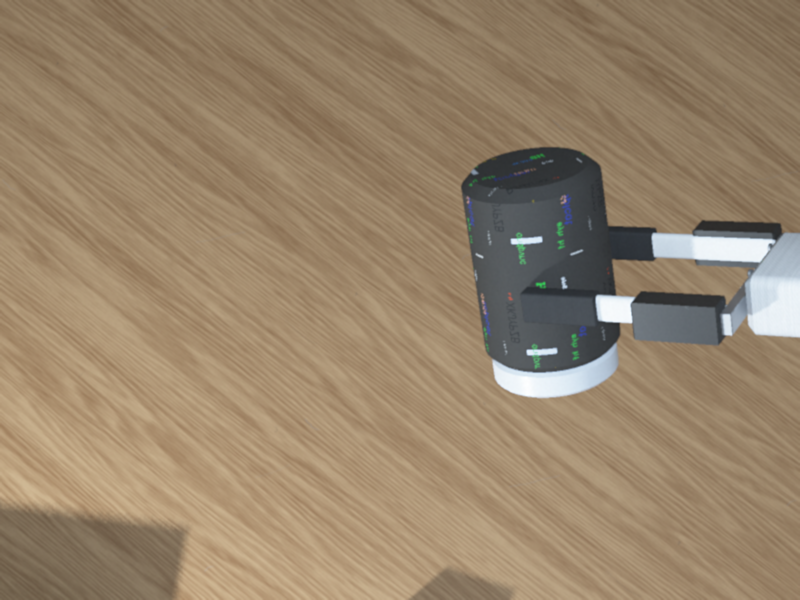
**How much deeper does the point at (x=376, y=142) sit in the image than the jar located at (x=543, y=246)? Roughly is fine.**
The front-to-back separation from the jar located at (x=543, y=246) back to the point at (x=376, y=142) is 38 cm.

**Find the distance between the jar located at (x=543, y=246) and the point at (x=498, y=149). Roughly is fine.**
The direct distance between the jar located at (x=543, y=246) and the point at (x=498, y=149) works out to 38 cm.

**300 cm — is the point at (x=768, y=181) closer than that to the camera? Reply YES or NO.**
YES

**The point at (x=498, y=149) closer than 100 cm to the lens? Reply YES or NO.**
NO

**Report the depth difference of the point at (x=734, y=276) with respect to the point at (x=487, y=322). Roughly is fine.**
The point at (x=734, y=276) is more remote from the camera than the point at (x=487, y=322) by 31 cm.

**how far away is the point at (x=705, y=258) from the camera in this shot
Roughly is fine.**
Along the camera's viewing axis, the point at (x=705, y=258) is 102 cm out.

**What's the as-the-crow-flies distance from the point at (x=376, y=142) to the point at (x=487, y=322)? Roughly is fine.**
The real-world distance between the point at (x=376, y=142) and the point at (x=487, y=322) is approximately 37 cm.

